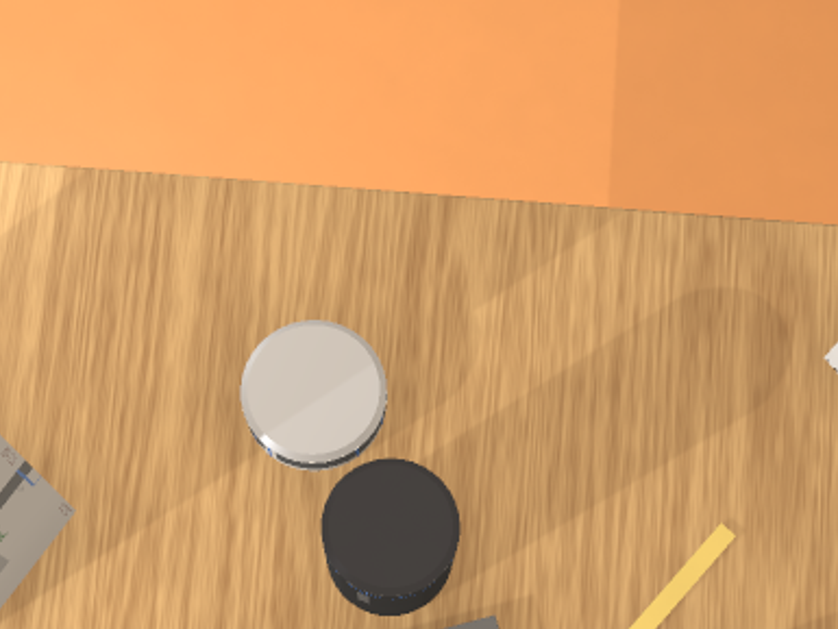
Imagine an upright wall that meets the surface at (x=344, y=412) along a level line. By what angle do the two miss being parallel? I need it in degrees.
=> about 90°
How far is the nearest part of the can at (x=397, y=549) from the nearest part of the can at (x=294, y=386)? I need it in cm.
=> about 2 cm
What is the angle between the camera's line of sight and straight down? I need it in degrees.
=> about 15°
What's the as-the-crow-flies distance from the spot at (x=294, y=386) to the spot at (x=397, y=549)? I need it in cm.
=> about 14 cm
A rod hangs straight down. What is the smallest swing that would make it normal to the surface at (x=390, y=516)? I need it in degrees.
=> about 0°
